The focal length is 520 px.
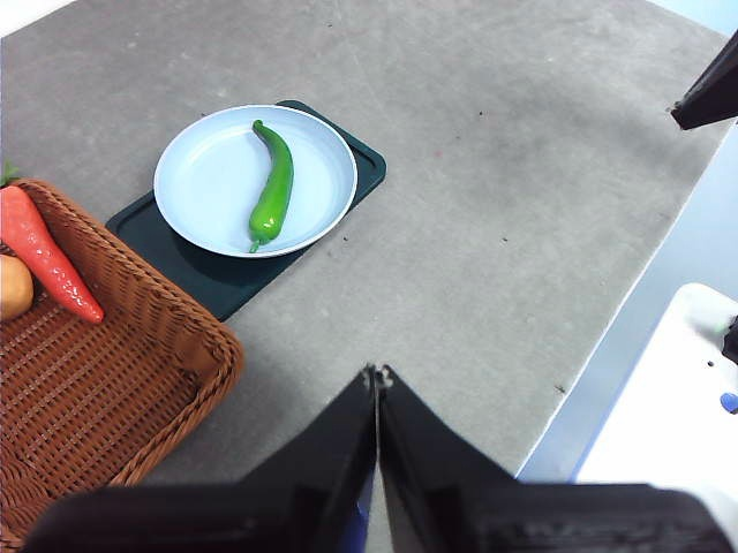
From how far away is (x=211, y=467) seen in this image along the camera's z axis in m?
0.416

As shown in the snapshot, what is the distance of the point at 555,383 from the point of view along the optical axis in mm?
466

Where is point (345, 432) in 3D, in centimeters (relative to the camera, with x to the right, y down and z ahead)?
(-0.6, 2.8, 9.5)

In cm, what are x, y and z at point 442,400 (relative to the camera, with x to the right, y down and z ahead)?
(5.6, 10.7, 45.3)

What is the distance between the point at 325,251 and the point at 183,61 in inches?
13.22

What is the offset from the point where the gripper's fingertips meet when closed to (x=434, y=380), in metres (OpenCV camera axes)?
(0.050, 0.065, 0.328)

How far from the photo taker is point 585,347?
1.591 feet

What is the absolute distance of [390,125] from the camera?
620mm

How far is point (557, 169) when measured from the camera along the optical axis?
59.7 centimetres

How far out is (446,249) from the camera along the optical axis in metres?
0.533

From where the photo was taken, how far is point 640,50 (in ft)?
2.348

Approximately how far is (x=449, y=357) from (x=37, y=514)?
0.330 m

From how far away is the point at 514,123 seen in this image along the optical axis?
632 mm

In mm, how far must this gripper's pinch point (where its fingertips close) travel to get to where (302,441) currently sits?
44

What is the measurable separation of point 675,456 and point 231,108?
1.804 feet

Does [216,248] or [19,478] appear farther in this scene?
[216,248]

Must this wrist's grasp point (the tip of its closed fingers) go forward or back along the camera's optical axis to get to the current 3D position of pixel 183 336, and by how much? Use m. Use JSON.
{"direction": "forward", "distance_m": 0.292}

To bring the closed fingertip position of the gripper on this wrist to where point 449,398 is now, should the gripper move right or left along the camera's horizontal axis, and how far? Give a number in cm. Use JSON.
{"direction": "right", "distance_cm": 6.2}

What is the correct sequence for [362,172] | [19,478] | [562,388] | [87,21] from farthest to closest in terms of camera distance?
[87,21]
[362,172]
[562,388]
[19,478]

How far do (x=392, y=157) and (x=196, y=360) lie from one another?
12.23 inches

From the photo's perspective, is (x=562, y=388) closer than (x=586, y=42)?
Yes

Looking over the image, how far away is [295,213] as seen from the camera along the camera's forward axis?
54.1cm

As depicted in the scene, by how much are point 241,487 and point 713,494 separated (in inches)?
19.16

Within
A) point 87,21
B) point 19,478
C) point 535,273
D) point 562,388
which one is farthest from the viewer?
point 87,21

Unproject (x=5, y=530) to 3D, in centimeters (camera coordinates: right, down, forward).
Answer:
(-23.6, 16.1, 33.0)

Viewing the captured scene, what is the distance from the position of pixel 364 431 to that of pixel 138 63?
687 millimetres

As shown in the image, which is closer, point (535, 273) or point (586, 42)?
point (535, 273)
